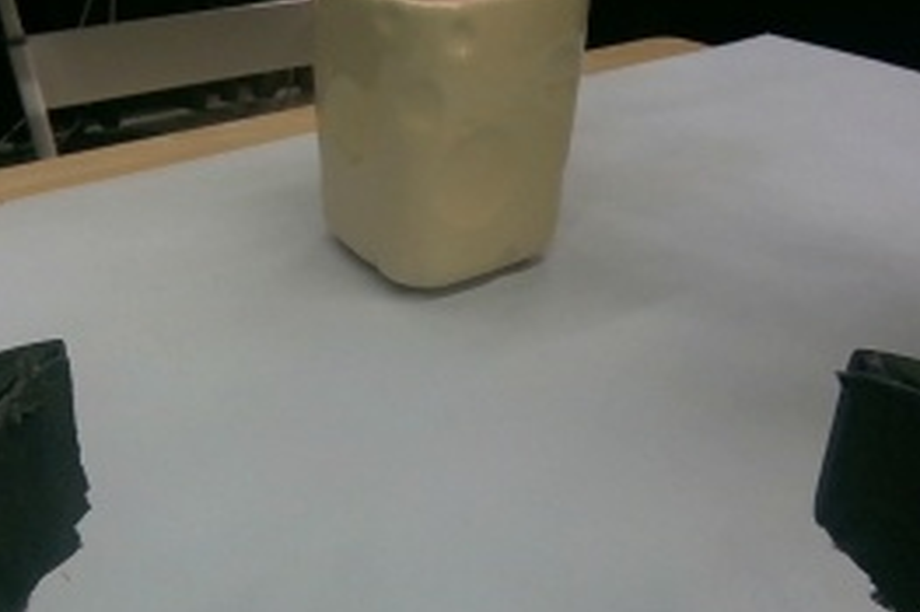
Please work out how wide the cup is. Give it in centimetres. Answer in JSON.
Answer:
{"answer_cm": 9.7}
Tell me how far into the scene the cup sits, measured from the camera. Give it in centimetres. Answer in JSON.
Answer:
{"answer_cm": 24.9}
